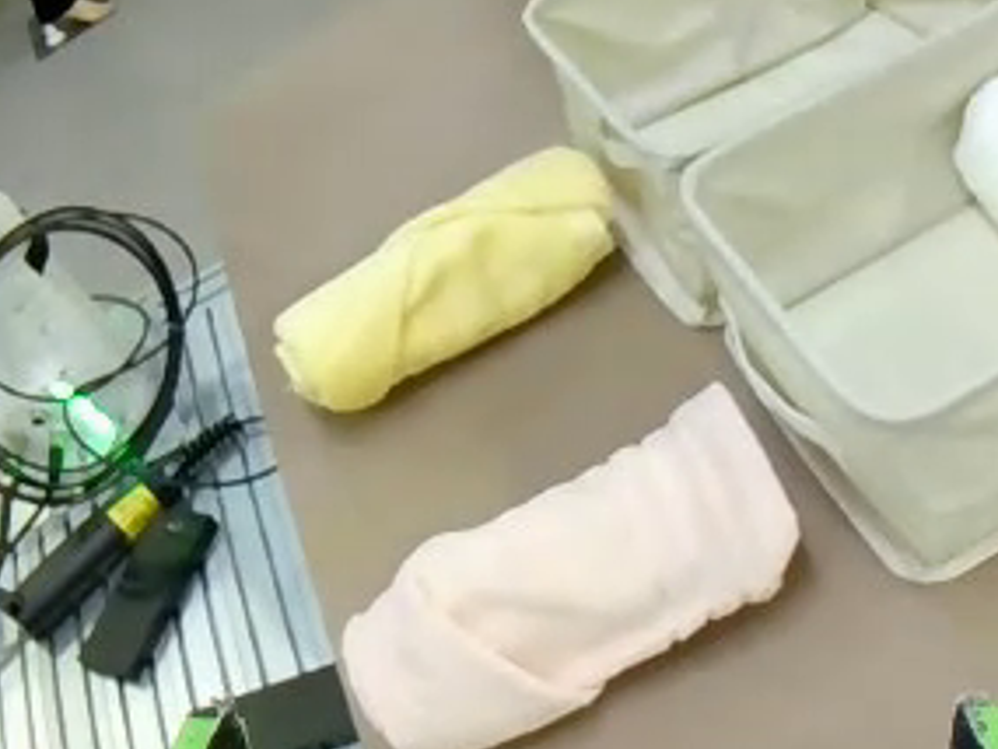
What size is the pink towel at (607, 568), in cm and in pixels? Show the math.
Physical size: about 23.5 cm
Opposite edges: (358, 704), (777, 477)
Size in pixels = sqrt((777 - 358)^2 + (704 - 477)^2) = 477 px
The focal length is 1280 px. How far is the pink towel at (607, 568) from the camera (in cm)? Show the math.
Distance from the camera = focal length * physical size / size in pixels = 1280 * 23.5 / 477 = 63.1 cm
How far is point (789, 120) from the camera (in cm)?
67.6
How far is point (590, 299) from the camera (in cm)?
81.7
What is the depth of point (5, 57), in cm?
355.2
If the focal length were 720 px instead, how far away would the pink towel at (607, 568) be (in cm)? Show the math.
Distance from the camera = focal length * physical size / size in pixels = 720 * 23.5 / 477 = 35.5 cm
